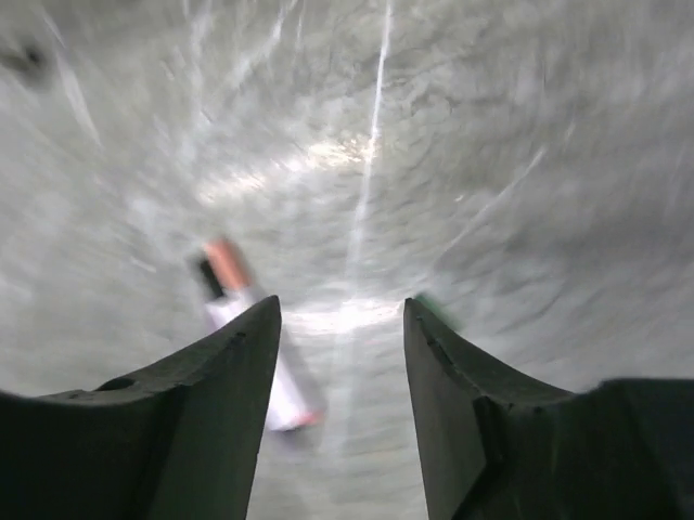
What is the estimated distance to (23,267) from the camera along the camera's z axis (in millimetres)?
307

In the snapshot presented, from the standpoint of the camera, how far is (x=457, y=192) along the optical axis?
0.214 m

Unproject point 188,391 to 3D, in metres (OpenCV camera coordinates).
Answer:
(-0.029, 0.023, 0.072)

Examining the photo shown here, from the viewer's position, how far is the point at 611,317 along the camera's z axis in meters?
0.207

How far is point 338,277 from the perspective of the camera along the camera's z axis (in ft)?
0.791

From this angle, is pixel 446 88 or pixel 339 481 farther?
pixel 339 481

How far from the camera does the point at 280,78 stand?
0.226 metres

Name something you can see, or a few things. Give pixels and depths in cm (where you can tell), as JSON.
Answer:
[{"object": "table", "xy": [487, 163], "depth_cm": 20.7}, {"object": "small green cap", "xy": [435, 308]}]

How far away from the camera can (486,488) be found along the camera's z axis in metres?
0.064

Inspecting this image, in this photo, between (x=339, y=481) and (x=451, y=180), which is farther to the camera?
(x=339, y=481)

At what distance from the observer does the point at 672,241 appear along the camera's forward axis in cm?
19.3

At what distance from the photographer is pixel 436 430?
0.299 feet

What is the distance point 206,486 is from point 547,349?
0.615 ft

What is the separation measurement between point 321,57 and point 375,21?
3.2 cm

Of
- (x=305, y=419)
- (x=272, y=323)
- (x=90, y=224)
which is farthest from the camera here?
(x=90, y=224)

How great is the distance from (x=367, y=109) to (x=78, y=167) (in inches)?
7.69

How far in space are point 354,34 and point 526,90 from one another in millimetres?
88

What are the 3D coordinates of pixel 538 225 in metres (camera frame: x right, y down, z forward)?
(0.089, -0.016, 0.207)
